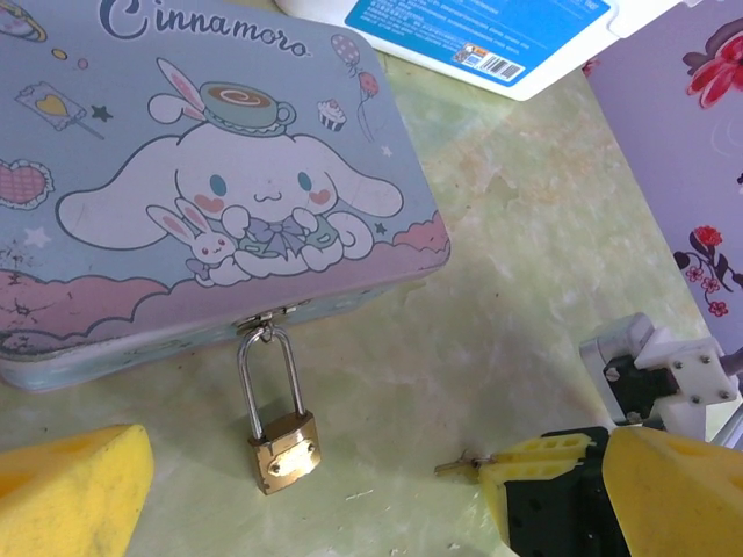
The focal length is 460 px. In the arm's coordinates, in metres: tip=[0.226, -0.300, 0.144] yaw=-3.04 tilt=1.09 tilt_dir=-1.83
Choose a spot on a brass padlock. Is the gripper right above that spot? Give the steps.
Brass padlock: pixel (285, 446)
Spot straight below the gripper: (204, 462)
Gap right in the image ≈ 0.027 m
Gap up in the image ≈ 0.007 m
Image right, in the arm's axes = (cos(yaw), sin(yaw)) = (cos(-3.04), sin(-3.04)) = (-0.995, -0.101)
Image up, in the arm's axes = (-sin(yaw), cos(yaw)) = (0.101, -0.995)
Move = gap right · image right + gap up · image up = 0.027 · (-0.995, -0.101) + 0.007 · (0.101, -0.995) = (-0.026, -0.010) m
New position = tip + move = (0.226, -0.300) + (-0.026, -0.010) = (0.200, -0.310) m
Distance to move = √((-0.026)² + (-0.010)²) = 0.028 m
Lined up (within 0.02 m)? 0.028 ≥ 0.02, so no
